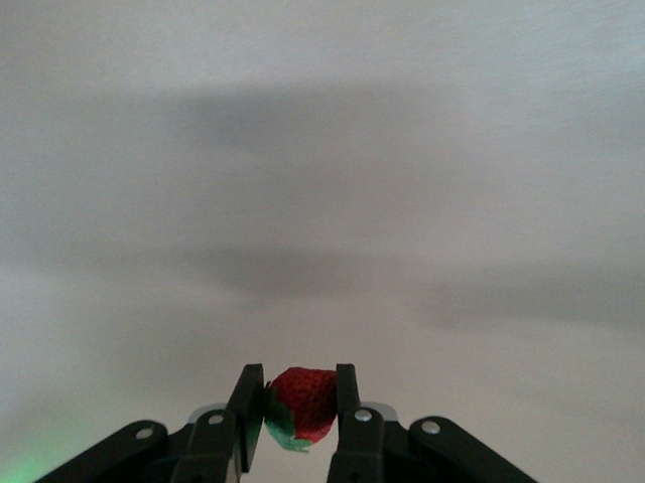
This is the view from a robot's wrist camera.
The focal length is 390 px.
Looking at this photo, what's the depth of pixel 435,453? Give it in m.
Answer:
0.098 meters.
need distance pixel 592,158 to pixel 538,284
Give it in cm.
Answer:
7.6 centimeters.
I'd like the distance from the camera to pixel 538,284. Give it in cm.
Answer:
23.0 centimeters.
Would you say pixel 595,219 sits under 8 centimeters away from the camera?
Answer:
No.
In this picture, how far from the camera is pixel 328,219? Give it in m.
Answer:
0.248 meters.
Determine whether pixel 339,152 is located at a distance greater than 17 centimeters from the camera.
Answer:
Yes.
